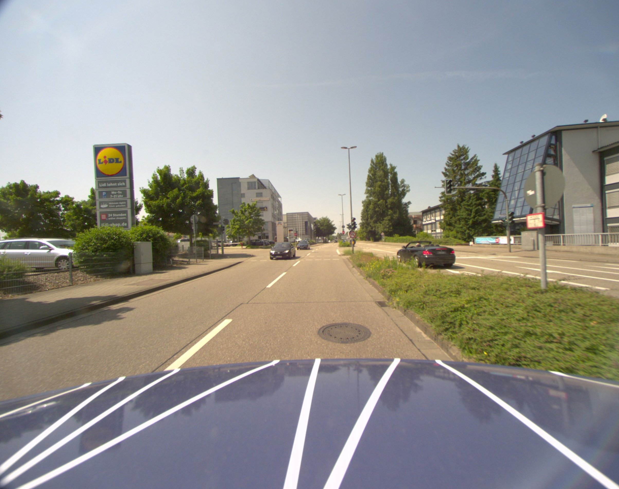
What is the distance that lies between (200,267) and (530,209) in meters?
14.9

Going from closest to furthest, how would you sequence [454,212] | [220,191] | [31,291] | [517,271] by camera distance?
[31,291]
[517,271]
[454,212]
[220,191]

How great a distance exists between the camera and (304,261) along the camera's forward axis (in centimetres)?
1742

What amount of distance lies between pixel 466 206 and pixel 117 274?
41.6 metres

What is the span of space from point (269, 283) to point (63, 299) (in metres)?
5.99

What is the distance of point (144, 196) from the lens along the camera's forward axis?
20.9 m

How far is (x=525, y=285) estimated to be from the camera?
7.61 meters

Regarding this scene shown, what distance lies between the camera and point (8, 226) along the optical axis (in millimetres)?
26840

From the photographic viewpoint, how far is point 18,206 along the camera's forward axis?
25.6m

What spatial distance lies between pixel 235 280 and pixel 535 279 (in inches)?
464

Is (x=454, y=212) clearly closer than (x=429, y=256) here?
No

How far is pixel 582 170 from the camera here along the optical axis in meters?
24.3

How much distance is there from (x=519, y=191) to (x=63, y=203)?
58379 millimetres

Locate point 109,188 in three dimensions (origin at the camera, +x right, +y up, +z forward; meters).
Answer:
(-12.22, 3.45, 14.80)

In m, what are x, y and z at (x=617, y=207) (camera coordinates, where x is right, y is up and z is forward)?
(31.76, 3.83, 22.90)

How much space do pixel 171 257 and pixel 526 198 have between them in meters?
18.5

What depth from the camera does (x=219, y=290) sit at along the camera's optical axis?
27.0 ft

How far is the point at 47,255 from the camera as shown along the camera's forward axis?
1038 cm

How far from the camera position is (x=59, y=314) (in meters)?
5.61

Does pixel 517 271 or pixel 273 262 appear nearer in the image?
pixel 517 271

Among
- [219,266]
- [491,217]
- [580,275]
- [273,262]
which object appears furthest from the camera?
[491,217]

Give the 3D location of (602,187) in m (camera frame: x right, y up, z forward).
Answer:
(31.54, 6.17, 23.89)

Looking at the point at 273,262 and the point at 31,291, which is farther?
the point at 273,262
